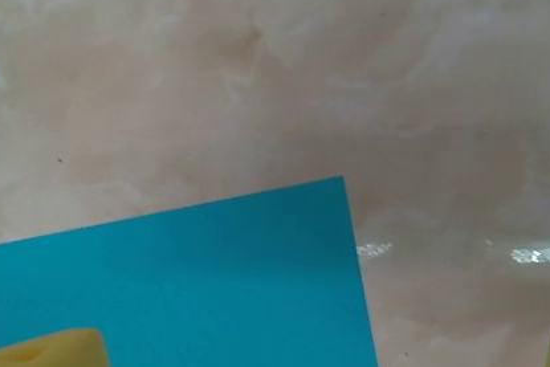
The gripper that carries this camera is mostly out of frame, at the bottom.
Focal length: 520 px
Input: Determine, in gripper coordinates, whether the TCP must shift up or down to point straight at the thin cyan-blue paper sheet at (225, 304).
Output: Down
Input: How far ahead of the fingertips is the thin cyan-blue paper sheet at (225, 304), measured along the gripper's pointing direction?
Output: Approx. 4.4 centimetres
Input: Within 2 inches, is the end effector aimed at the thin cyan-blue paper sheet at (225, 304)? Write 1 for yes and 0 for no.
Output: 1
